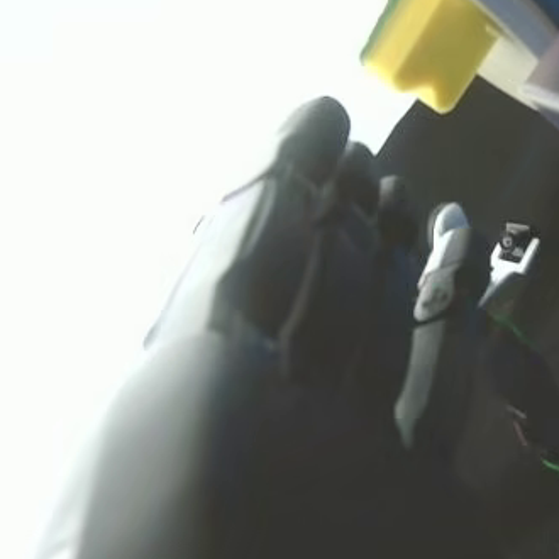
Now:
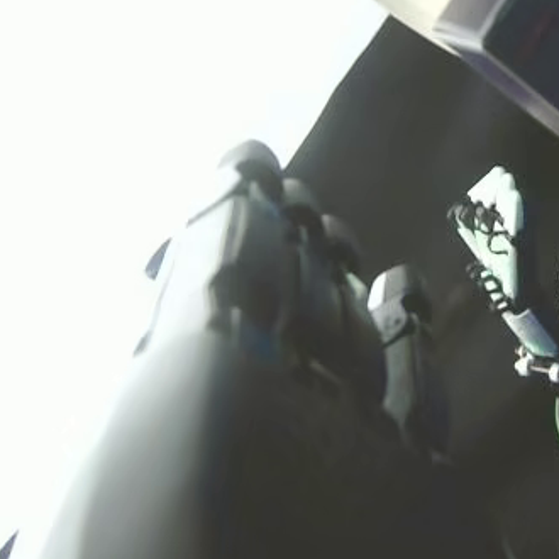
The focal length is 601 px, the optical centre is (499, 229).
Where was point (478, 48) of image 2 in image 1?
out of view
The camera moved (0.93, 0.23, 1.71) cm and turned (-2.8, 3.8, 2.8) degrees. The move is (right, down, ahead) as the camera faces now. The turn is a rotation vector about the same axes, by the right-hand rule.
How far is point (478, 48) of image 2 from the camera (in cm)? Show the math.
In image 1: out of view, so can't triangulate
Estimated depth: about 12.1 cm
